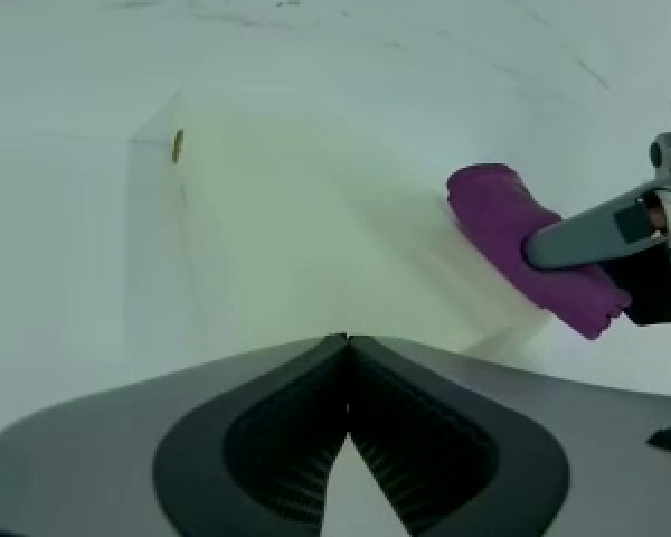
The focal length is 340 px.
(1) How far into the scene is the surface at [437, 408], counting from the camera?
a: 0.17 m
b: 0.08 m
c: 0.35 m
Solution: b: 0.08 m
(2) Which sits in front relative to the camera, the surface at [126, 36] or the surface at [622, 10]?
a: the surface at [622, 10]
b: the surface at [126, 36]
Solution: b: the surface at [126, 36]
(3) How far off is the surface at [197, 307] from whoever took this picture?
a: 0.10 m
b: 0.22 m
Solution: b: 0.22 m
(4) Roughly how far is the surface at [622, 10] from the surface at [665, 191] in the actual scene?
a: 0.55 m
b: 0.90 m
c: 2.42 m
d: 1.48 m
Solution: b: 0.90 m
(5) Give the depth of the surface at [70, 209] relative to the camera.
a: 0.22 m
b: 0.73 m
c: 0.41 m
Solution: a: 0.22 m
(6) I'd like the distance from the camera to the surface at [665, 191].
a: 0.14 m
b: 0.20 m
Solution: a: 0.14 m
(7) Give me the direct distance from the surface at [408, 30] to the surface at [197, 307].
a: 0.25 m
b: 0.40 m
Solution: b: 0.40 m
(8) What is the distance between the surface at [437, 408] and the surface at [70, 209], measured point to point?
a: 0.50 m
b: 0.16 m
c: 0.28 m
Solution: c: 0.28 m
